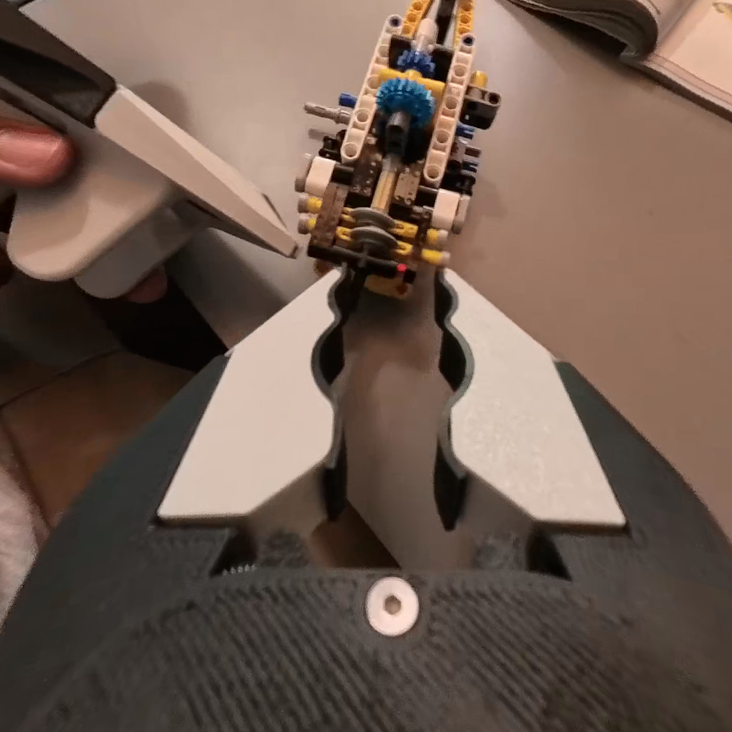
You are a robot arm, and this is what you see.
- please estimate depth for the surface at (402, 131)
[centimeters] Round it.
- Looks like 14 centimeters.
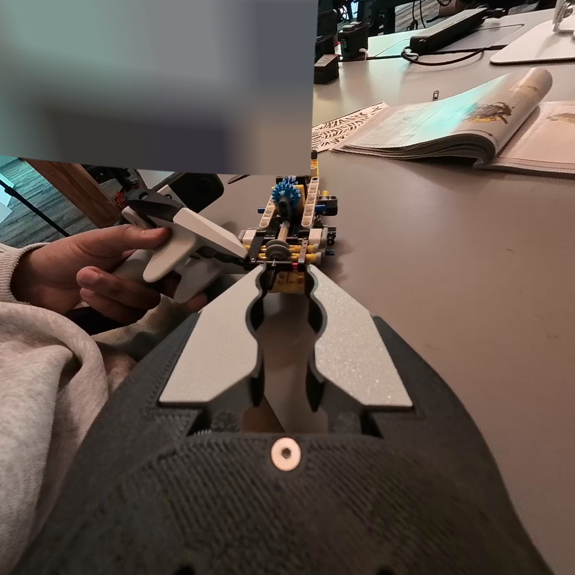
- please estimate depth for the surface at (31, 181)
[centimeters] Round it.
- Looks like 389 centimeters.
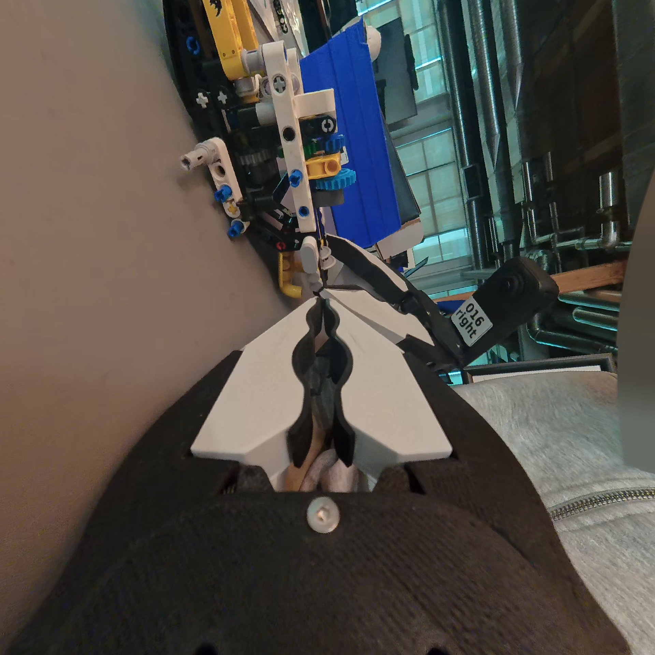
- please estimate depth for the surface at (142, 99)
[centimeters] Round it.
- Looks like 10 centimeters.
